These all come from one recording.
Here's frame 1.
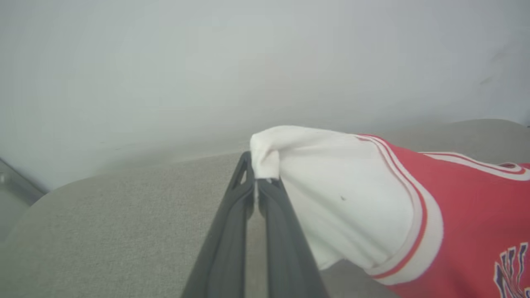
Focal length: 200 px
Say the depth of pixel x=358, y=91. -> The camera is separated from pixel x=358, y=91 by 0.515 m.
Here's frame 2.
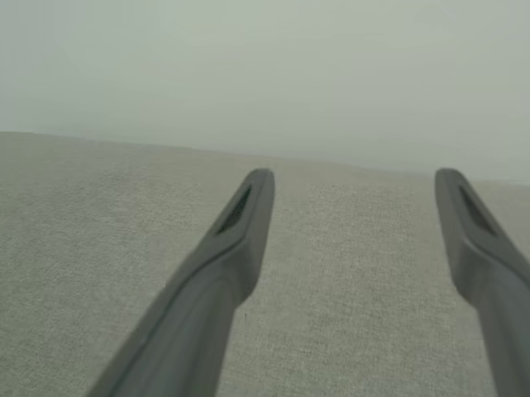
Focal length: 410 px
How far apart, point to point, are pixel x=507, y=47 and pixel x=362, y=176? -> A string stretched from pixel x=507, y=47 to pixel x=362, y=176 would measure 0.290 m.
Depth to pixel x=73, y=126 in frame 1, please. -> From where the picture was taken, pixel x=73, y=126 in frame 1 is about 0.475 m away.
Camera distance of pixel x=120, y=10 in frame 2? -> Seen from the camera, pixel x=120, y=10 in frame 2 lies at a depth of 0.684 m.
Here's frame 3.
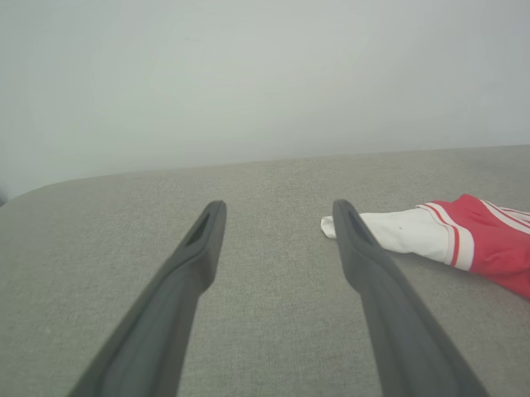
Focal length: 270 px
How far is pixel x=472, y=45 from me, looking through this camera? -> The image puts pixel x=472, y=45 at a depth of 0.509 m.
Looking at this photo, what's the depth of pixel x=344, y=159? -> In this image, the depth of pixel x=344, y=159 is roughly 0.436 m.
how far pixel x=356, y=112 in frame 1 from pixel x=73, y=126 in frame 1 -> The actual distance between pixel x=356, y=112 in frame 1 and pixel x=73, y=126 in frame 1 is close to 0.724 m.
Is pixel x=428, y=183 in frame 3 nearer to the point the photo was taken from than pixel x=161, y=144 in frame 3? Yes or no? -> yes
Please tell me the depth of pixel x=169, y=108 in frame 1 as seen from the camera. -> Seen from the camera, pixel x=169, y=108 in frame 1 lies at a depth of 0.478 m.
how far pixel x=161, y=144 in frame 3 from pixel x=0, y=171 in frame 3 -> The real-world distance between pixel x=161, y=144 in frame 3 and pixel x=0, y=171 in frame 3 is approximately 0.385 m.
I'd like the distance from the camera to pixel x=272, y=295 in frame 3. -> Pixel x=272, y=295 in frame 3 sits 0.238 m from the camera.
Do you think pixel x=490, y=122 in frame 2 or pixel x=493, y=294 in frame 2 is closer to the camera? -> In the depth comparison of pixel x=490, y=122 in frame 2 and pixel x=493, y=294 in frame 2, the closer one is pixel x=493, y=294 in frame 2.
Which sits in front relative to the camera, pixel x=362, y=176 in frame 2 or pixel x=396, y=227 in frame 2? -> When pixel x=362, y=176 in frame 2 and pixel x=396, y=227 in frame 2 are compared by distance to the camera, the closer is pixel x=396, y=227 in frame 2.
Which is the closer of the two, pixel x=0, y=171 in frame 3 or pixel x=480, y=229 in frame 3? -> Measured from the camera, the closer of pixel x=0, y=171 in frame 3 and pixel x=480, y=229 in frame 3 is pixel x=480, y=229 in frame 3.
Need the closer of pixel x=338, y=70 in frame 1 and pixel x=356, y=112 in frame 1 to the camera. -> From the camera's viewpoint, the closer of pixel x=338, y=70 in frame 1 and pixel x=356, y=112 in frame 1 is pixel x=338, y=70 in frame 1.
